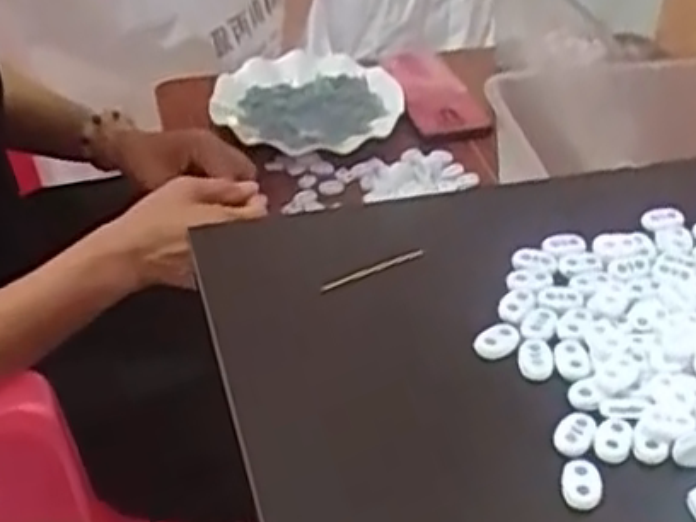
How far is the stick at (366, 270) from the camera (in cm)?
49.5
